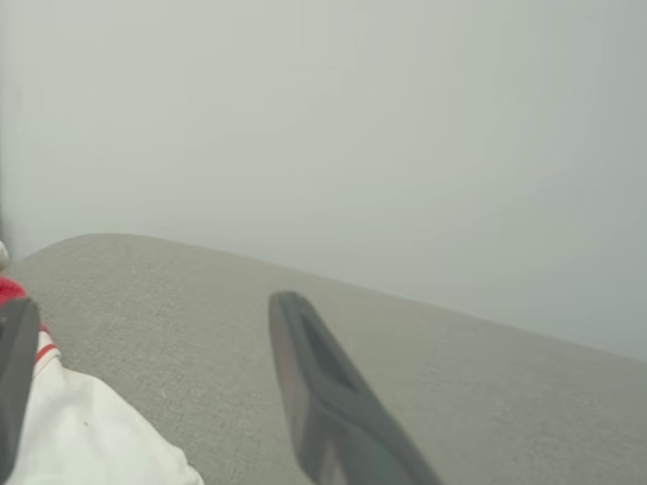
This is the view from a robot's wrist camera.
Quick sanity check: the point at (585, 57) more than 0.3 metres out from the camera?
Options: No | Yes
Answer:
Yes
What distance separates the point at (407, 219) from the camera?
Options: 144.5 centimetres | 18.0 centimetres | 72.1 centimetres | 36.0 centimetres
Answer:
72.1 centimetres
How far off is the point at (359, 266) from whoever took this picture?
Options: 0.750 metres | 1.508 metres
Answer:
0.750 metres
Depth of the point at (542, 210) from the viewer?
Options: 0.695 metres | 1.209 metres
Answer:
0.695 metres
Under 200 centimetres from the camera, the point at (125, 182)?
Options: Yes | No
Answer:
Yes
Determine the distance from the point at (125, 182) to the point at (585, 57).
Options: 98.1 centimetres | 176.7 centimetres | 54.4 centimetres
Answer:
54.4 centimetres
